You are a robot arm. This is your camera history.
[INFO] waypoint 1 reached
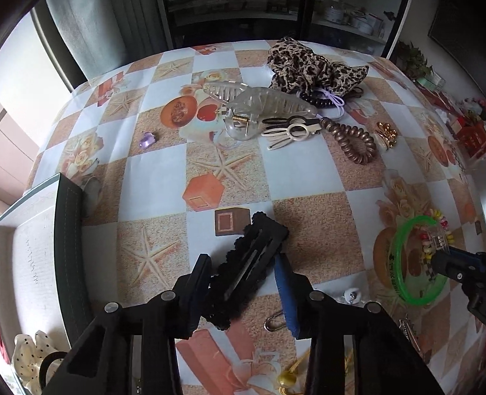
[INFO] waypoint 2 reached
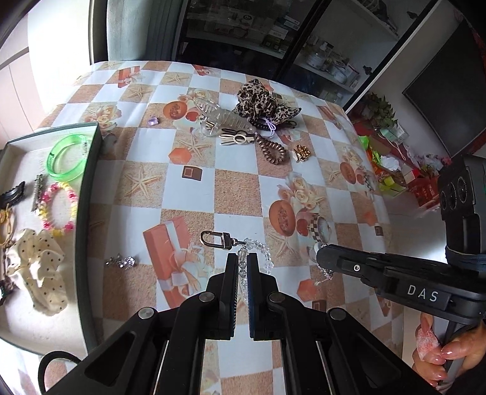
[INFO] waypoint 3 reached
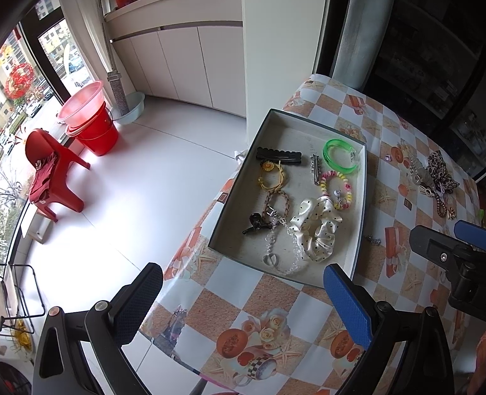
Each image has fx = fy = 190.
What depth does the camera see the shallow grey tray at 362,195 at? 0.28 m.
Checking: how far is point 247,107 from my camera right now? 0.81 m.
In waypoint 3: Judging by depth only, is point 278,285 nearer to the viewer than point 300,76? Yes.
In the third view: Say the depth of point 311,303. 0.24 m.
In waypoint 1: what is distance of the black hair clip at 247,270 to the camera 0.11 m.
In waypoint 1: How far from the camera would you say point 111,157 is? 0.16 m.
